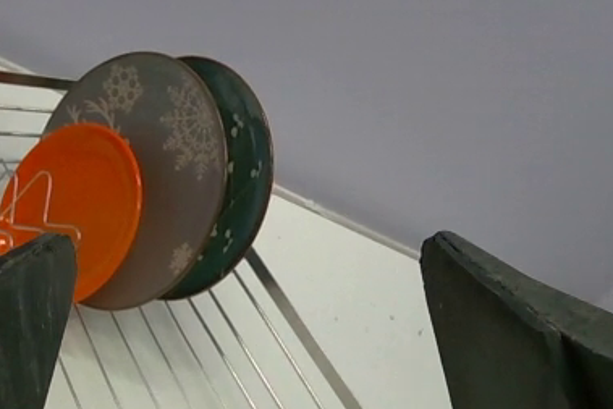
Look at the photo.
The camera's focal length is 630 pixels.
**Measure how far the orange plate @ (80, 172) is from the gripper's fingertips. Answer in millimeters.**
Roughly 392 millimeters.

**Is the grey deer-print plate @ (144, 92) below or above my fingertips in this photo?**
Above.

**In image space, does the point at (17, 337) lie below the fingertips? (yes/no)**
Yes.

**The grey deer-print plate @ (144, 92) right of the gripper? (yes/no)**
No.

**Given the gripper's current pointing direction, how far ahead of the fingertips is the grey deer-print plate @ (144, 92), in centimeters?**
Roughly 30.3 centimeters.

